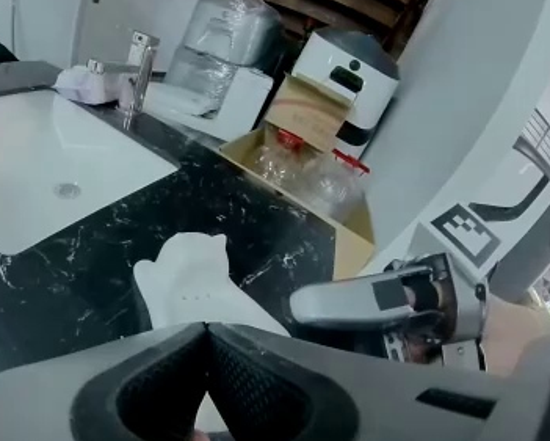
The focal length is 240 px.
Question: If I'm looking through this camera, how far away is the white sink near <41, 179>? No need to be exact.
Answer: 19 centimetres

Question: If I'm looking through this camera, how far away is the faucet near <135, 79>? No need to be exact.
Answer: 37 centimetres

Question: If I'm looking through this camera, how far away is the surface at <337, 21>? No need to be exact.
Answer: 183 centimetres

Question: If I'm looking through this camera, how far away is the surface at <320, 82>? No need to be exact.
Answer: 114 centimetres

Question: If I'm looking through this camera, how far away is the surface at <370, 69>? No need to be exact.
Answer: 108 centimetres

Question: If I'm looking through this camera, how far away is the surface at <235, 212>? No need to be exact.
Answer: 35 centimetres

